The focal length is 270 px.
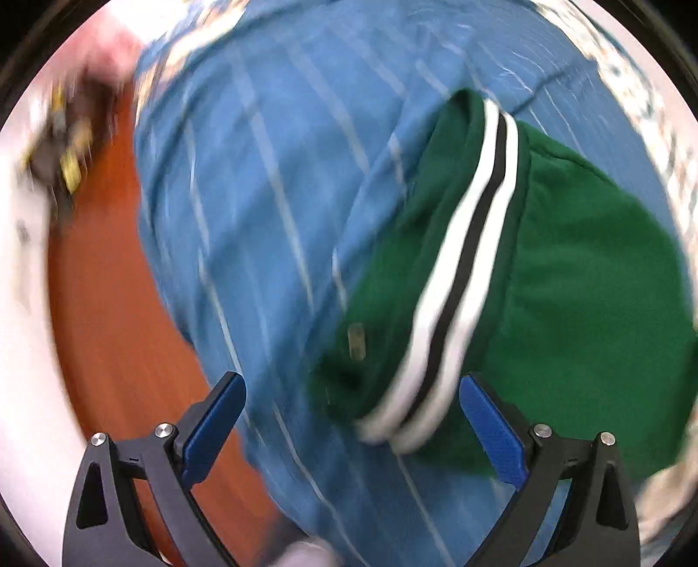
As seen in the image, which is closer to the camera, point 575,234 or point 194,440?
point 194,440

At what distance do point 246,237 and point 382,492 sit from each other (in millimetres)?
224

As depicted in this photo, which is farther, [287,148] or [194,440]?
[287,148]

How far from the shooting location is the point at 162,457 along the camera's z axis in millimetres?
50

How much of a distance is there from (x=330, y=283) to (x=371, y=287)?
2.8cm

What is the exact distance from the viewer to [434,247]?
161 mm

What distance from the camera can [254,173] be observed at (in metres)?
0.18

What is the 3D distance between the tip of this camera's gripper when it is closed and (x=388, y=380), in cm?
4.1

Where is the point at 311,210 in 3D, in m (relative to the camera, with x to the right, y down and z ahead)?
(-0.028, -0.060, 0.177)

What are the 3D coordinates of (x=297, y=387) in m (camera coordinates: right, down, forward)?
(-0.037, 0.063, 0.175)

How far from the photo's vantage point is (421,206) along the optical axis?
0.554ft

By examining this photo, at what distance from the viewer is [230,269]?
178 mm

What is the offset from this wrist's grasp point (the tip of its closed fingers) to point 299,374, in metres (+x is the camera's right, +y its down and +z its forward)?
(-0.036, 0.019, 0.045)

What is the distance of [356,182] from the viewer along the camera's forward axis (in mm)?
179

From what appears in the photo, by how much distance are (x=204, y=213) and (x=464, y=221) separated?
0.627 ft

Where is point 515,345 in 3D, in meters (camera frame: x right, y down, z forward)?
(0.123, 0.037, 0.172)

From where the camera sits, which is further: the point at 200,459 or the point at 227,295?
the point at 227,295

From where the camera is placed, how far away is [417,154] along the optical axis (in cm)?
18.2

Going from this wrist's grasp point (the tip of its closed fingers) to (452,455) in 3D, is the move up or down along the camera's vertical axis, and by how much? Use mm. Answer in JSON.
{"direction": "down", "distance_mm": 87}

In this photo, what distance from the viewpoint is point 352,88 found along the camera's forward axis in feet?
0.62

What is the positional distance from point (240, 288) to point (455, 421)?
17.8 cm

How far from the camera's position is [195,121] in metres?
0.18

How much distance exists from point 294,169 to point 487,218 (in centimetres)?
14.2

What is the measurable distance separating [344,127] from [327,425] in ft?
0.75

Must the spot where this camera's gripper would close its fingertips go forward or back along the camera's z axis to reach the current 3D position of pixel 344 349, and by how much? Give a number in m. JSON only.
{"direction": "forward", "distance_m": 0.038}
